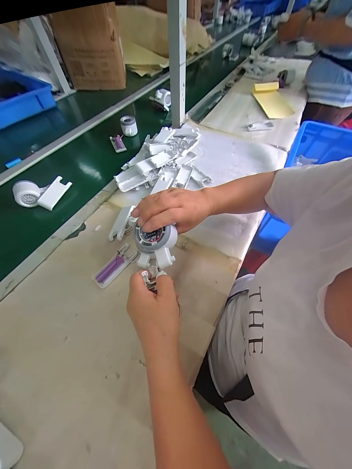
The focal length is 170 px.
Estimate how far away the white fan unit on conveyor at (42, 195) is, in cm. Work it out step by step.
Opposite edges: (12, 191), (72, 183)
True size: about 17.1 cm
Size in the image = sqrt((72 - 12)^2 + (191 - 183)^2) = 61 px
Distance = focal length * true size / size in the image = 170 * 17.1 / 61 = 47.7 cm
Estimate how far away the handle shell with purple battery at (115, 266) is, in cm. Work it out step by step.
Opposite edges: (135, 250), (99, 287)
True size: about 11.6 cm
Size in the image = sqrt((135 - 99)^2 + (287 - 250)^2) = 52 px
Distance = focal length * true size / size in the image = 170 * 11.6 / 52 = 37.9 cm
